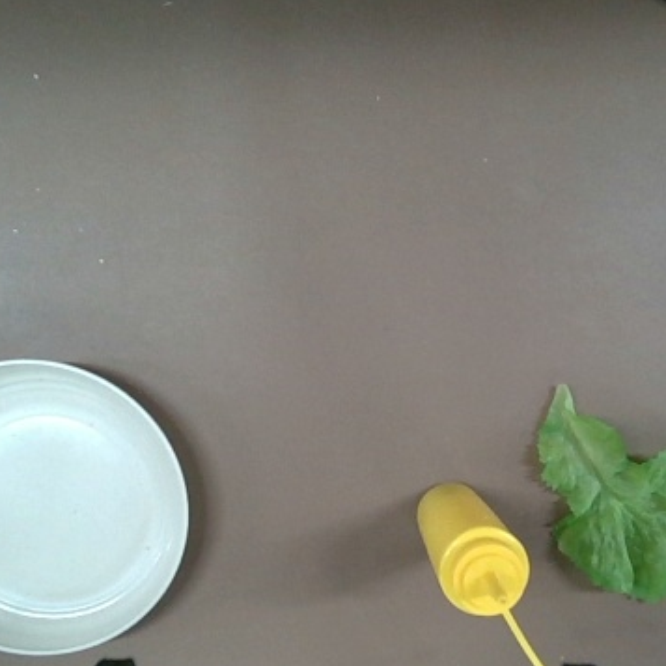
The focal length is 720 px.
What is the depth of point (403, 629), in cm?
52.0
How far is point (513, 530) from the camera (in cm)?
51.7
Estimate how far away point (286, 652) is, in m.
0.517
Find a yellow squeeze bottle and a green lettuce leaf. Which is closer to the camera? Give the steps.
Yellow squeeze bottle: pixel (478, 558), depth: about 36.6 cm
Green lettuce leaf: pixel (640, 527), depth: about 50.9 cm
Compare the depths: 36.6 < 50.9
Closer to the camera: yellow squeeze bottle
